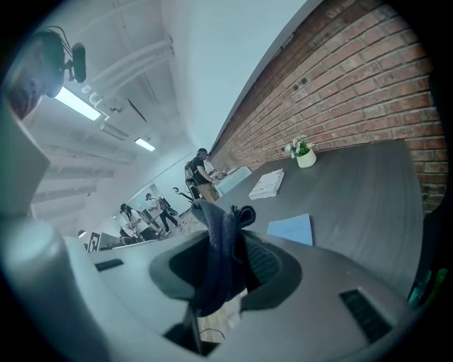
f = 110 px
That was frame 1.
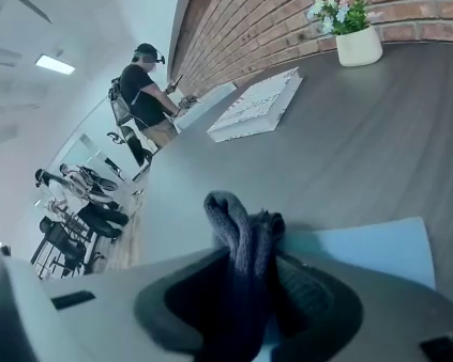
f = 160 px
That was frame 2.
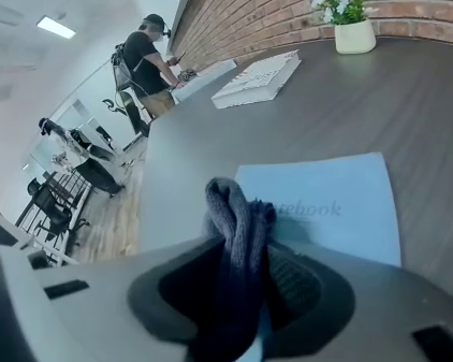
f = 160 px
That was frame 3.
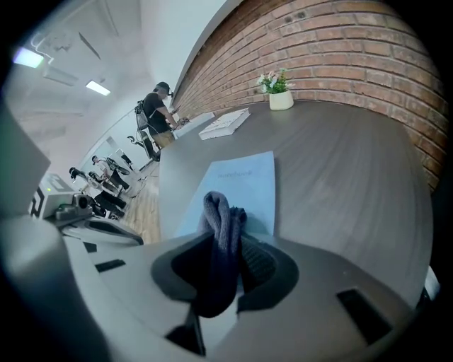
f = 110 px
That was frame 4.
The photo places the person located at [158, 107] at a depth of 1.08 m.
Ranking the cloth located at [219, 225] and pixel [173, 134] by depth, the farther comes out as pixel [173, 134].
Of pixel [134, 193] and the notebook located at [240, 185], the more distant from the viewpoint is pixel [134, 193].
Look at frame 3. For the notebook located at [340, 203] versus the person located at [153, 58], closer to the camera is the notebook.
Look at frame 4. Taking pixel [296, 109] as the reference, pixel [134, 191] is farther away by 2.24 m.
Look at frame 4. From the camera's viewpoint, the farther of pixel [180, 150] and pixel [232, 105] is pixel [232, 105].
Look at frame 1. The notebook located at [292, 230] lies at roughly 0.29 m from the camera.
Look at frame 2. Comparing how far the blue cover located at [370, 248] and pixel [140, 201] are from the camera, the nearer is the blue cover located at [370, 248].
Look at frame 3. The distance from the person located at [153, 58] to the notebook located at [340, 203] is 1.55 m.
